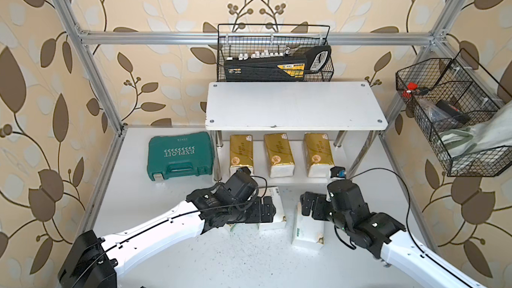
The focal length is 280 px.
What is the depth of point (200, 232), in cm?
53.5
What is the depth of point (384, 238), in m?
0.54
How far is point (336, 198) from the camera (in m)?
0.62
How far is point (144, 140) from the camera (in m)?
1.19
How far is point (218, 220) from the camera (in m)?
0.57
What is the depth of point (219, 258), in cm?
87.3
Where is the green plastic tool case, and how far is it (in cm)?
(171, 156), 106.6 cm
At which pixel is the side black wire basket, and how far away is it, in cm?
(429, 91), 90.4 cm
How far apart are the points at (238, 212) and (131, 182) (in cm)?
59.0
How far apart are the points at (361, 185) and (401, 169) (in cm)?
24.6
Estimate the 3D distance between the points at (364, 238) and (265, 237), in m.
0.40
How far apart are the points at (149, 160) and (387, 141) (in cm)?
102.6
